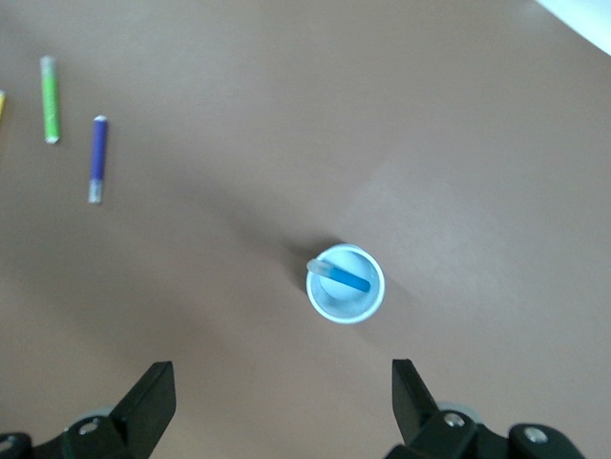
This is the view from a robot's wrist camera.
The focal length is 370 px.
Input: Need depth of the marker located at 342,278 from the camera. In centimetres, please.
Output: 46.2 centimetres
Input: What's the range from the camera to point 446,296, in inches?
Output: 20.0 inches
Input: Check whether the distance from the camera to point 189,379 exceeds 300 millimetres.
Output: yes
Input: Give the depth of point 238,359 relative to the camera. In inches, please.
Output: 21.6 inches
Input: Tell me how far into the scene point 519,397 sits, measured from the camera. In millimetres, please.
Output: 495 millimetres
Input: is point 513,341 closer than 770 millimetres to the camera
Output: yes
